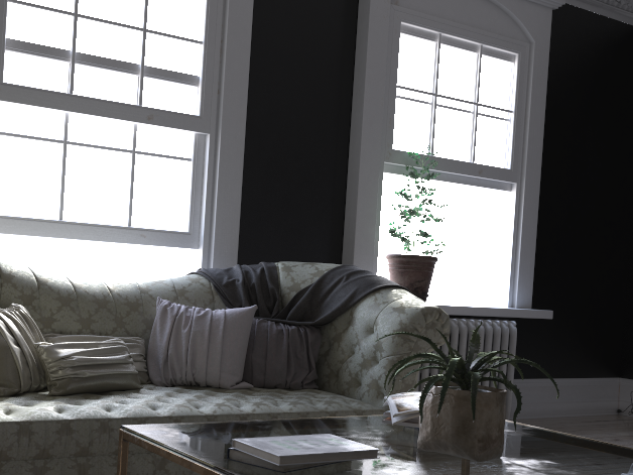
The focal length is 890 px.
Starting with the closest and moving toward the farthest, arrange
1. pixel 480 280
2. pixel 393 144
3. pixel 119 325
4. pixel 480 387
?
pixel 480 387, pixel 119 325, pixel 393 144, pixel 480 280

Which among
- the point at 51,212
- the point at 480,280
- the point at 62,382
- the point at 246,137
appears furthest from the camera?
the point at 480,280

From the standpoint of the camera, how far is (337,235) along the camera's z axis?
631 centimetres

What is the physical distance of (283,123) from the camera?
6.05 m

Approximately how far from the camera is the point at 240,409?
397 cm

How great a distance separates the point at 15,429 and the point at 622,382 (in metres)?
6.19

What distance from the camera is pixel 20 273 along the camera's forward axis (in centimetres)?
436

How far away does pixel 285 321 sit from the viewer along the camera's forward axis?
485 cm

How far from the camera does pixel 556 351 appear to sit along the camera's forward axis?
25.2 feet

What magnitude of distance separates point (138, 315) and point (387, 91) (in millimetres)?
2684

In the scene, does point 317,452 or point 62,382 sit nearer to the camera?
point 317,452

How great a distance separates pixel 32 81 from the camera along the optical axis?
16.3 ft

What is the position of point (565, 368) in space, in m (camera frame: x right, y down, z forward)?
(2.14, 1.13, 7.74)

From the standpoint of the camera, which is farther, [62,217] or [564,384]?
[564,384]

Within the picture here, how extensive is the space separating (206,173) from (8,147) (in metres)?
1.22

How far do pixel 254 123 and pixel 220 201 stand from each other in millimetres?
636

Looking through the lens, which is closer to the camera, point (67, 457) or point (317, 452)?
point (317, 452)

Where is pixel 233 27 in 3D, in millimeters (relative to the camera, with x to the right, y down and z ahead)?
(-522, -1304, 5660)

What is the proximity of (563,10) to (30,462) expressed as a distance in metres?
6.00

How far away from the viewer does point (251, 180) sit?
5.90m

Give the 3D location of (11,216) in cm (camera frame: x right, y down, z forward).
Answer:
(-170, -12, 492)

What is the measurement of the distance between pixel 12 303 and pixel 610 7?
19.4 feet

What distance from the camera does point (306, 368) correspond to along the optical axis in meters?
4.74
